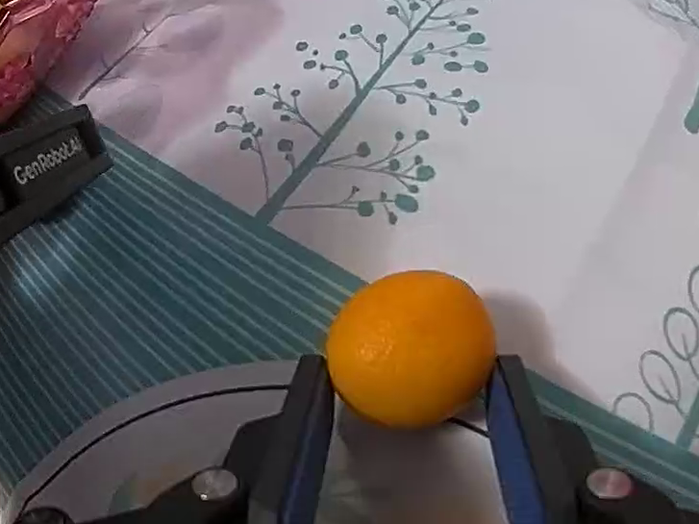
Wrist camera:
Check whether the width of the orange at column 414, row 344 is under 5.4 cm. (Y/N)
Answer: Y
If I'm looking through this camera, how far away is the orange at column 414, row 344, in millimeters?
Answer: 109 mm
